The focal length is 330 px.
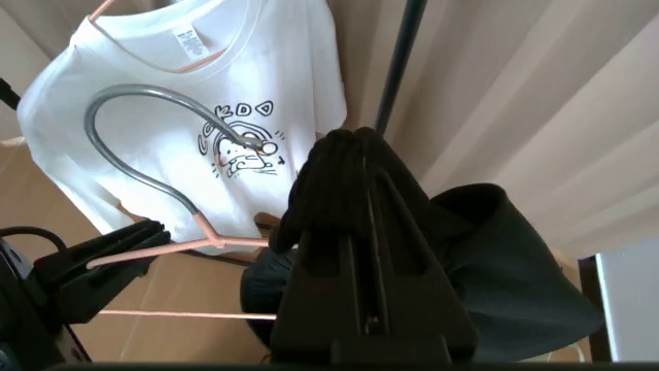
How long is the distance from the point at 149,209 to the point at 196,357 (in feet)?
2.640

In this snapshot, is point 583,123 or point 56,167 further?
point 583,123

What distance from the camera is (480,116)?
750mm

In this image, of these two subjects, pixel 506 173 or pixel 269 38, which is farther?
pixel 506 173

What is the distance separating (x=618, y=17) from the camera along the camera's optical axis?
1.629ft

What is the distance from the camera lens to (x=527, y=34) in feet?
1.753

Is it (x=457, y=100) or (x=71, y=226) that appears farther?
(x=71, y=226)

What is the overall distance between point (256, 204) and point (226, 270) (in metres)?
0.465

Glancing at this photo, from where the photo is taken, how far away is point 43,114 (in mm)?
377

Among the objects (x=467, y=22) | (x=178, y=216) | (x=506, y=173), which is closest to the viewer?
(x=467, y=22)

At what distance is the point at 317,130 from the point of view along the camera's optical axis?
76.4 centimetres

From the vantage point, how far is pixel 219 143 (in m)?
0.650

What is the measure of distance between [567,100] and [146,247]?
2.418 feet

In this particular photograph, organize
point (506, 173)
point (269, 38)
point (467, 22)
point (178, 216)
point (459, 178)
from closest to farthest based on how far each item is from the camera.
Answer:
1. point (269, 38)
2. point (467, 22)
3. point (178, 216)
4. point (506, 173)
5. point (459, 178)

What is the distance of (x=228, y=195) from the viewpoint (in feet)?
2.371

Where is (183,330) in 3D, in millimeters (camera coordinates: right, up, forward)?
(-518, -520, 1200)

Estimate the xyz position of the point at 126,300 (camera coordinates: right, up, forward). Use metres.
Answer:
(-0.743, -0.422, 1.226)

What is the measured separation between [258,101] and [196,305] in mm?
951

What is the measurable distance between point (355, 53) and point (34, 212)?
58.72 inches

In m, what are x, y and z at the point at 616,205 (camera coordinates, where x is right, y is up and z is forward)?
(0.851, -0.058, 0.975)

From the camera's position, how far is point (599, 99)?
2.055 feet

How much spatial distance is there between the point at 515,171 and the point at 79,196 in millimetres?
950

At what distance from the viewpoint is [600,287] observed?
125.0cm
